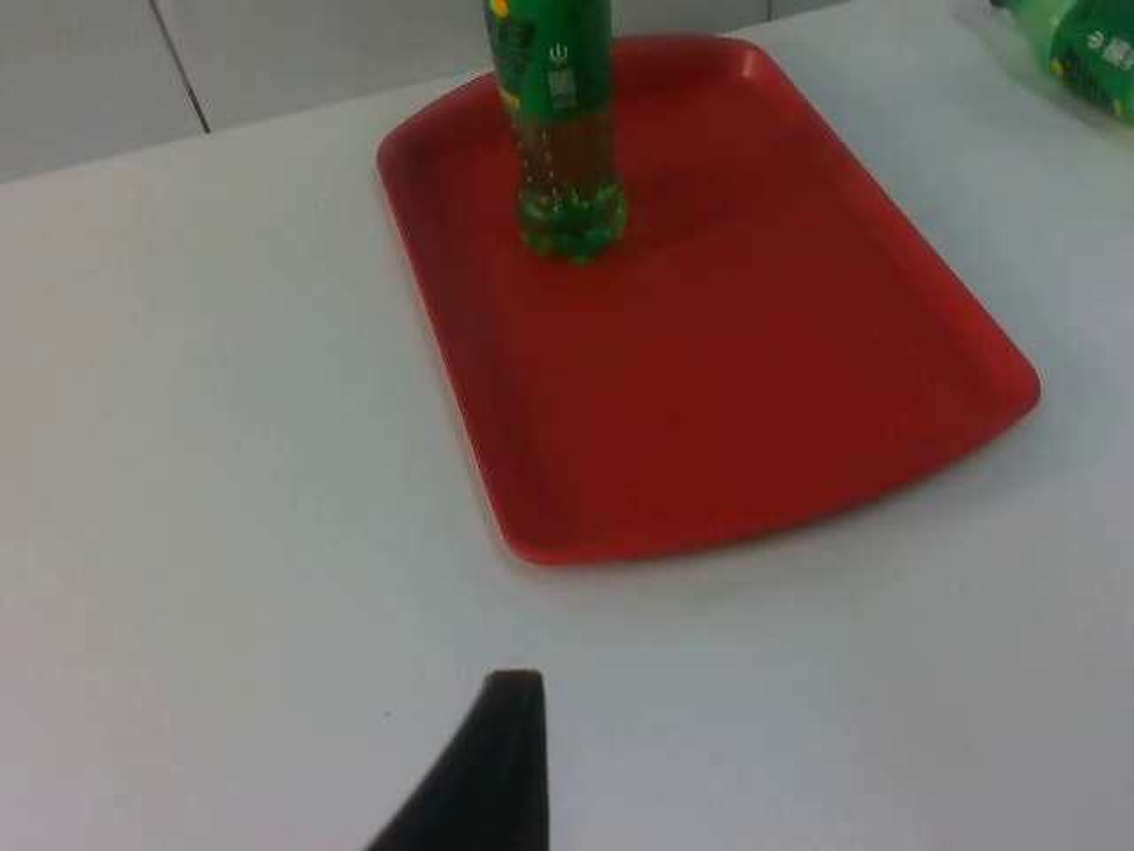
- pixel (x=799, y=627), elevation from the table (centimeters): 0
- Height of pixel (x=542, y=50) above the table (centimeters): 13
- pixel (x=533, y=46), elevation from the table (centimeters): 14
